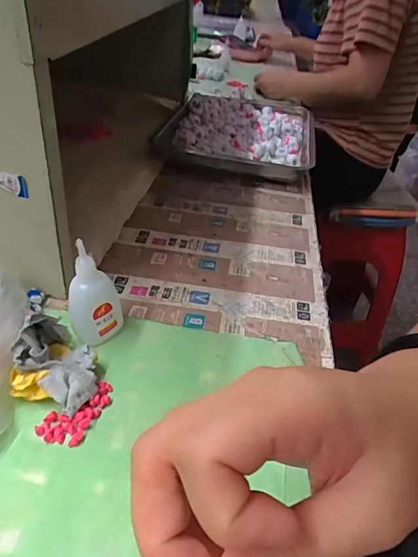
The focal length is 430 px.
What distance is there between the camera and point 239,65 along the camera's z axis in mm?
990

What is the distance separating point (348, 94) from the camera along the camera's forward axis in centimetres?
75.7

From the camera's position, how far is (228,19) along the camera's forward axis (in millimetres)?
1123

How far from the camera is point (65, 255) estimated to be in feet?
1.29

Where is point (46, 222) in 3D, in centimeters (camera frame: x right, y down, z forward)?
(-14.0, -4.8, 37.5)

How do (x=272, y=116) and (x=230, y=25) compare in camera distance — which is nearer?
(x=272, y=116)

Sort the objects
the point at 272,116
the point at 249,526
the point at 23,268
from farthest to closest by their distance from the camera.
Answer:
the point at 272,116 → the point at 23,268 → the point at 249,526

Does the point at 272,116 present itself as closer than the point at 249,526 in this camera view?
No

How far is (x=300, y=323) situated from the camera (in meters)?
0.42

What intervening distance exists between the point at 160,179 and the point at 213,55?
0.56 meters

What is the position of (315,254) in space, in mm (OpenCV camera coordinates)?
(124, -28, 506)

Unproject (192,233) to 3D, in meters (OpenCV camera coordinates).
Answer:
(-0.020, -0.055, 0.528)

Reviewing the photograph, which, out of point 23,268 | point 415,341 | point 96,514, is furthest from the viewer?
point 23,268

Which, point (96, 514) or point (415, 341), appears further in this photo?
point (96, 514)

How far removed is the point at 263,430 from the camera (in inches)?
4.82

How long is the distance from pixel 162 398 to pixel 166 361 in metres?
0.04

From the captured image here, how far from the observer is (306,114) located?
75.4 centimetres

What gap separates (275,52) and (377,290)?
598mm

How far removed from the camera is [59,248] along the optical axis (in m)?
0.39

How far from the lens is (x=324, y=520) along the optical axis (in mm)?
133

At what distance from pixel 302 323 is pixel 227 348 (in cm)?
8.3

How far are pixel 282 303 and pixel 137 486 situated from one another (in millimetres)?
323

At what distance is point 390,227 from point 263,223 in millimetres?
514
